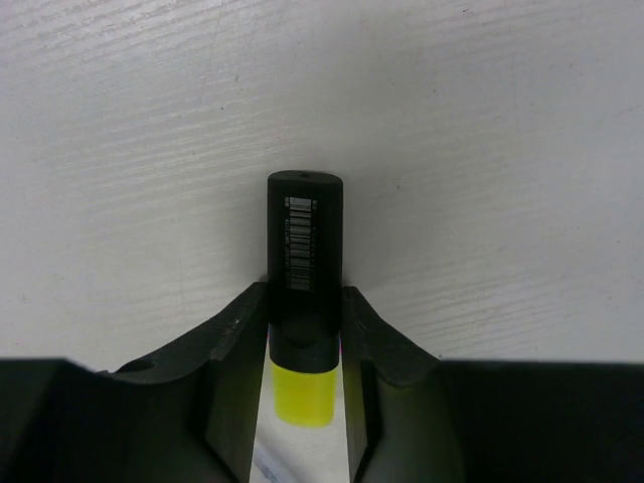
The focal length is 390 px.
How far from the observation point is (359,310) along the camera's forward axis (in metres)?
0.113

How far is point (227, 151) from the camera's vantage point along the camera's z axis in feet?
0.402

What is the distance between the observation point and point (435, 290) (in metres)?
0.150

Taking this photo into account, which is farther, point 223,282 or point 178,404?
point 223,282

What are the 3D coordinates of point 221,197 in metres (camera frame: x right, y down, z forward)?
(-0.032, -0.016, 0.129)

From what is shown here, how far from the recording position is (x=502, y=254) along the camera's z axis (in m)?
0.143

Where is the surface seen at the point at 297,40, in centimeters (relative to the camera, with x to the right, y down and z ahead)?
(-0.6, -5.8, 10.9)

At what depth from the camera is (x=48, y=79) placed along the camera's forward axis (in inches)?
4.37

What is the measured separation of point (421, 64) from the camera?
0.370ft

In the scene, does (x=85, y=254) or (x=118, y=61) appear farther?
(x=85, y=254)

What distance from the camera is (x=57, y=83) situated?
112 millimetres

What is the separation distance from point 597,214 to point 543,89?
51 millimetres

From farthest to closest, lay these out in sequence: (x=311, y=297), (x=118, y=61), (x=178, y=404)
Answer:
1. (x=311, y=297)
2. (x=118, y=61)
3. (x=178, y=404)

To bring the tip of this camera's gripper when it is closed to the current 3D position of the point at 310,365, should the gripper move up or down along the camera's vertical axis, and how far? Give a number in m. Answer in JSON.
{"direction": "down", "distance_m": 0.027}

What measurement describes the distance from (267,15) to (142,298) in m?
0.105

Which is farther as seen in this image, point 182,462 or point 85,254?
point 85,254

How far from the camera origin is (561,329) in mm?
161

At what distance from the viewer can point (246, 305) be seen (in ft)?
0.389

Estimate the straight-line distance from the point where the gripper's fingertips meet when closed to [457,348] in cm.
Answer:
7.0

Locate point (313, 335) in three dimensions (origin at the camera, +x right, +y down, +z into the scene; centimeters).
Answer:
(-0.2, 3.1, 13.9)

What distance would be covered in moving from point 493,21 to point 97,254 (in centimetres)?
14.5

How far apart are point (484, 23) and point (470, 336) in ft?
0.372

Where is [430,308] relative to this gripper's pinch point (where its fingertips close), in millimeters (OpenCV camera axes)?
(49, 7, 4)

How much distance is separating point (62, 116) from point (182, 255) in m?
0.055

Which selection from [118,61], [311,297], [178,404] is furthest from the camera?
[311,297]

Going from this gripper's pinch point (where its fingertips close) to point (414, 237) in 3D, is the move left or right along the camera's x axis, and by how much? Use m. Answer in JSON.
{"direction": "right", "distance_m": 0.039}
